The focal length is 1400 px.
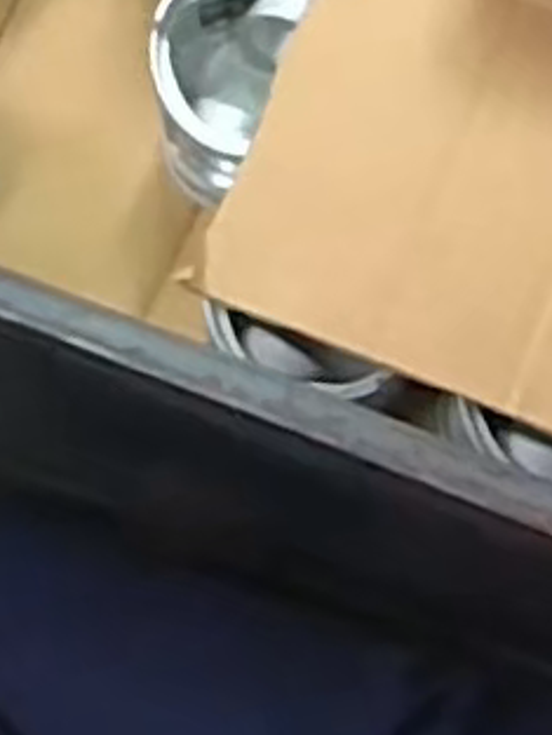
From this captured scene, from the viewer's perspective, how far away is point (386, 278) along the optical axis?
62.9 centimetres

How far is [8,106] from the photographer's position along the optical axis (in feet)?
2.48

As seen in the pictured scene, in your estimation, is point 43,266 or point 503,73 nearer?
point 503,73

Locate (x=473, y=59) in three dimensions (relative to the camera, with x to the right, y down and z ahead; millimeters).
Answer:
(94, -146, 662)

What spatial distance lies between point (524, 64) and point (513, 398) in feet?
0.55

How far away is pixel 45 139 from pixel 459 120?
23.2cm

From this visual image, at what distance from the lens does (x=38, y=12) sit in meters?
0.78

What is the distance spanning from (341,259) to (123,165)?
0.571 feet

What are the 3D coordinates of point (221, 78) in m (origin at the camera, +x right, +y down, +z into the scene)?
(-0.028, -0.151, 0.727)

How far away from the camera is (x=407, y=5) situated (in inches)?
26.33

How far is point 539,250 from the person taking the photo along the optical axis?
63.3 centimetres

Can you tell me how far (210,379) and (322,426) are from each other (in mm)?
45

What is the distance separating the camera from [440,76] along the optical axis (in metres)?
0.66

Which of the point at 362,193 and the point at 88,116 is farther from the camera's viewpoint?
the point at 88,116

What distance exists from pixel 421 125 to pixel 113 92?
195mm

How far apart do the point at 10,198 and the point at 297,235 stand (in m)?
0.18

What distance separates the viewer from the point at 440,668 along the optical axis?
2.101ft

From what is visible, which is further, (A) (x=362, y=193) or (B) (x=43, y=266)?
(B) (x=43, y=266)

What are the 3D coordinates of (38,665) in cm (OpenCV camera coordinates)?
(-11.1, 13.9, 65.8)

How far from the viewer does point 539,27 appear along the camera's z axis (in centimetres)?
65.8

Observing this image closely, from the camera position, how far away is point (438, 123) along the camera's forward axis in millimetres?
653
